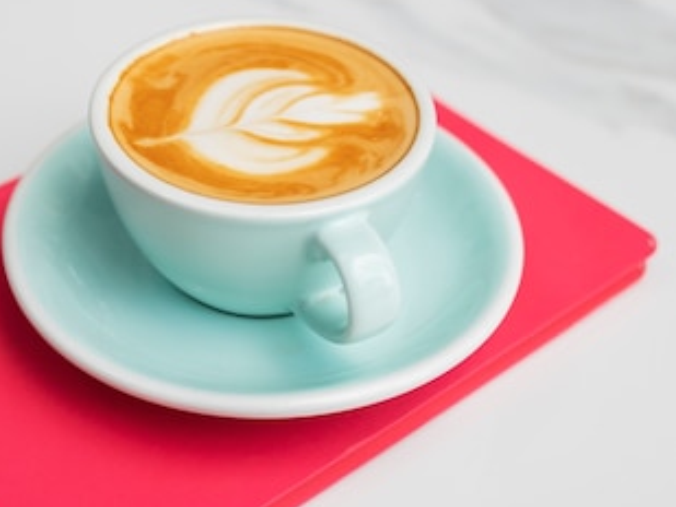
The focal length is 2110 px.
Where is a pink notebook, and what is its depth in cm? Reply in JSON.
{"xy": [106, 444], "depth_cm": 56.1}
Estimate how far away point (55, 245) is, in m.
0.609
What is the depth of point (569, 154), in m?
0.692
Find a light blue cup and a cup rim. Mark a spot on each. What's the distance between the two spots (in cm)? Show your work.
Light blue cup: at (270, 234), depth ≈ 55.5 cm
Cup rim: at (250, 206), depth ≈ 55.8 cm
Offset across the image ≈ 0.9 cm
Depth offset = 55.8 − 55.5 = 0.3 cm
Distance = √(offset across the image² + depth offset²) = √(0.9² + 0.3²) = 0.9 cm
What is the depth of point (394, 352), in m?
0.571
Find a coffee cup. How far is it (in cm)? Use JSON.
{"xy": [265, 169], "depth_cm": 58.7}
